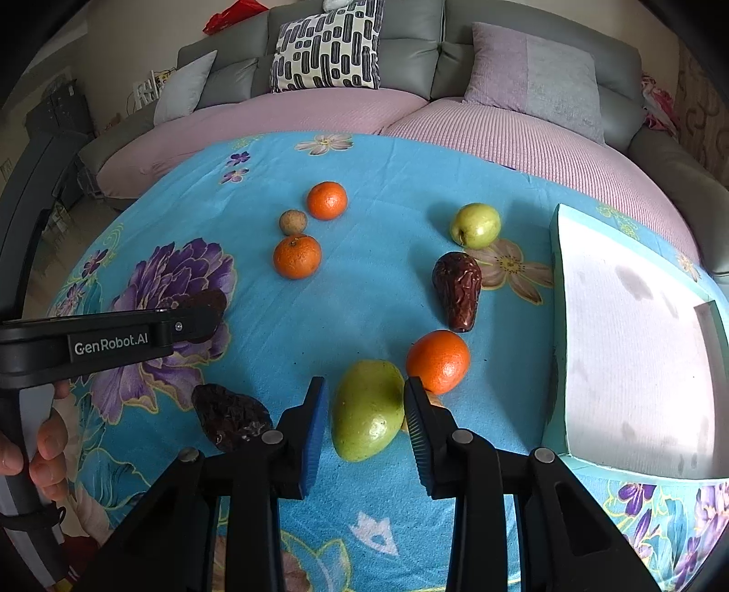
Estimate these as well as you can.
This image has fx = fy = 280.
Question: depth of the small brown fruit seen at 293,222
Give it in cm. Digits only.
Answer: 23.2

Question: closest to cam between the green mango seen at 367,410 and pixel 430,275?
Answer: green mango seen at 367,410

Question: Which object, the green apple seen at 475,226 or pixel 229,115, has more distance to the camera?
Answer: pixel 229,115

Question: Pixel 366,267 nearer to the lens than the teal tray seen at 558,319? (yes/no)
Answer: No.

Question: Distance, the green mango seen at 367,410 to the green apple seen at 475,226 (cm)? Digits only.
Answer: 16.3

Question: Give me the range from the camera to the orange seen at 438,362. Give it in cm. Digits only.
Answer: 13.6

